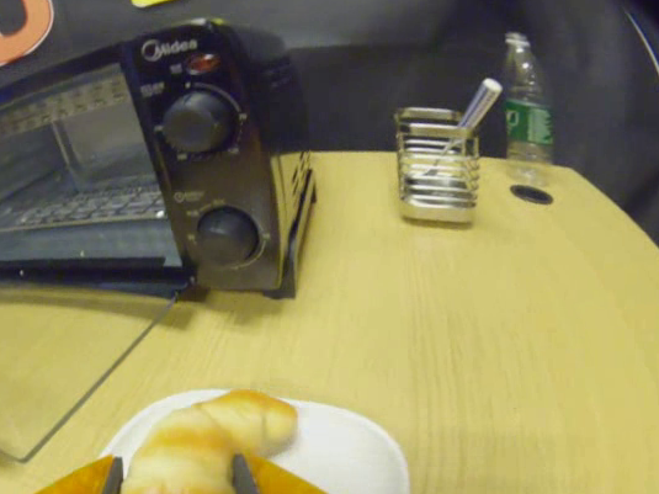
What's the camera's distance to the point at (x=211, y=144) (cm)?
19.0 cm.
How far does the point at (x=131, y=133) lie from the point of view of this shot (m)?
0.377 m.
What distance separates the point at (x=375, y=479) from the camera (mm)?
133 mm.
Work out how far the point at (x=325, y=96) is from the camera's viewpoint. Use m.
0.611 m.
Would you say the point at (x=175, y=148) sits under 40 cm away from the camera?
Yes.
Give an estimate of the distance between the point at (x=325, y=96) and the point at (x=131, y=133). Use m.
0.344 m.
